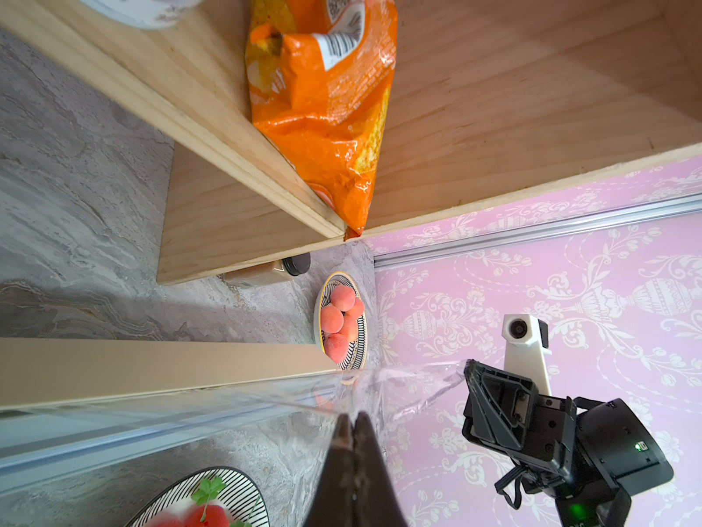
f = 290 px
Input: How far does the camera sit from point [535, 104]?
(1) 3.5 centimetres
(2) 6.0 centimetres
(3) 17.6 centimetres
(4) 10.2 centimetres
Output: (3) 17.6 centimetres
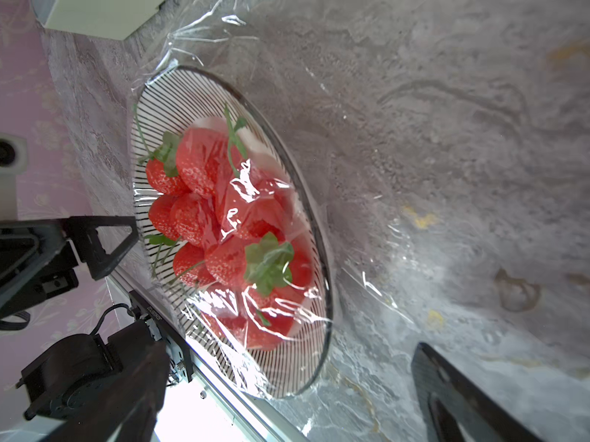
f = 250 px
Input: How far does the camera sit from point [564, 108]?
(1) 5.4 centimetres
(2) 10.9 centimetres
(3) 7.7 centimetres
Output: (3) 7.7 centimetres
